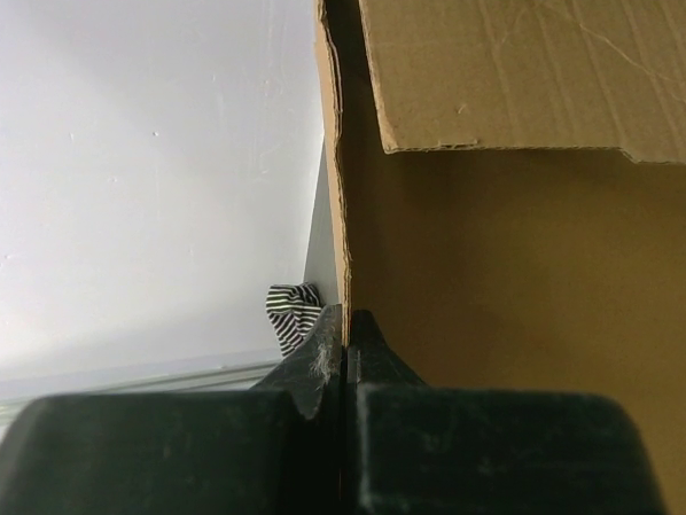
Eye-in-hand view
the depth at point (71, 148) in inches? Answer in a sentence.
The z-distance from the camera to point (71, 148) is 22.8 inches.

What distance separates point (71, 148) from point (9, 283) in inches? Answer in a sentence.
Measured point to point, point (71, 148) and point (9, 283) are 9.1 inches apart.

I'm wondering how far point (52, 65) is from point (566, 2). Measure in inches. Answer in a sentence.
The estimated distance from point (52, 65) to point (566, 2) is 23.3 inches.

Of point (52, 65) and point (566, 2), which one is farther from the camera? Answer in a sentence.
Of point (566, 2) and point (52, 65), the more distant from the viewpoint is point (52, 65).

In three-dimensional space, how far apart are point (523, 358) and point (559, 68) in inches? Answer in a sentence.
The 3D distance between point (523, 358) and point (559, 68) comes to 4.5 inches.

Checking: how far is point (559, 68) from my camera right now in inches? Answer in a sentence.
Point (559, 68) sits 4.3 inches from the camera.

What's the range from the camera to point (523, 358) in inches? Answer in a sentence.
The depth at point (523, 358) is 7.1 inches.

